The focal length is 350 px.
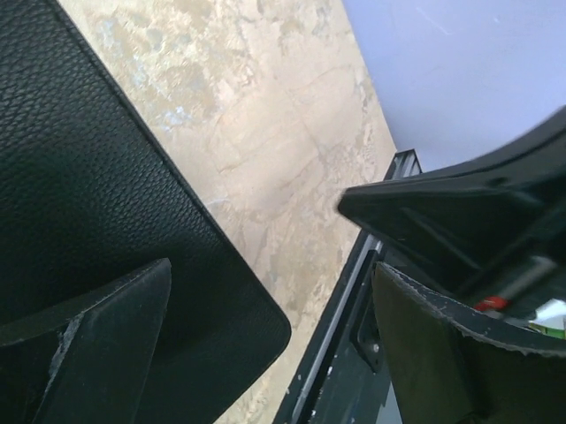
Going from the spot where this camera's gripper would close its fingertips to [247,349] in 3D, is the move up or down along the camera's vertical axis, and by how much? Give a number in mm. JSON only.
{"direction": "down", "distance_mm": 48}

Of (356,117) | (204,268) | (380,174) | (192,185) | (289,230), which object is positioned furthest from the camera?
(380,174)

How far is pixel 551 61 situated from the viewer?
1.516ft

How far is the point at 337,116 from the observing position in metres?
0.420

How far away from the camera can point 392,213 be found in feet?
0.607

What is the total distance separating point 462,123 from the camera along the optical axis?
1.840 feet

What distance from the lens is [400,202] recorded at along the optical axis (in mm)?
181

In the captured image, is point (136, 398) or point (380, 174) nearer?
point (136, 398)

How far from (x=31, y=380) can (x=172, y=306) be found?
0.091m

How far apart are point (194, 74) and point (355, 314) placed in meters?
0.288

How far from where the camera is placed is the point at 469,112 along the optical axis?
54.5 cm

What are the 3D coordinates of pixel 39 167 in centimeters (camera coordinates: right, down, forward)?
(-9.0, -1.7, 12.3)

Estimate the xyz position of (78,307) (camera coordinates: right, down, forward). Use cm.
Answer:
(-5.6, 2.5, 9.1)

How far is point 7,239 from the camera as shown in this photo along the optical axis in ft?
0.393

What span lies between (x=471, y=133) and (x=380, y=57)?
0.641 ft

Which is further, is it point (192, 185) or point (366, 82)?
point (366, 82)

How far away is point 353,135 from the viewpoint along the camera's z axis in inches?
17.67

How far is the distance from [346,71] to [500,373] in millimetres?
456

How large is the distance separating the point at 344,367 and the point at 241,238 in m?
0.187

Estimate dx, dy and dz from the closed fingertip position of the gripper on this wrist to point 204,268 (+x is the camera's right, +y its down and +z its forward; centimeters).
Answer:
(-3.2, 0.1, 1.8)

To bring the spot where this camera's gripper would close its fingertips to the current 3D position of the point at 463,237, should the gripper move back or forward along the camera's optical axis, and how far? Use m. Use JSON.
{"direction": "forward", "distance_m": 0.025}

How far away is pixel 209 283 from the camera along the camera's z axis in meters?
0.168

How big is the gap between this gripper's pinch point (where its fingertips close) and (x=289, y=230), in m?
0.169

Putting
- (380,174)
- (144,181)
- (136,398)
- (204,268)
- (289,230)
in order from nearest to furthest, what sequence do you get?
(136,398) < (144,181) < (204,268) < (289,230) < (380,174)

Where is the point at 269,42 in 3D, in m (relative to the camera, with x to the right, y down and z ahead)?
(-0.019, -0.165, 0.329)

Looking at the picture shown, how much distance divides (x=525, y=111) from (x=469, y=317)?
556mm
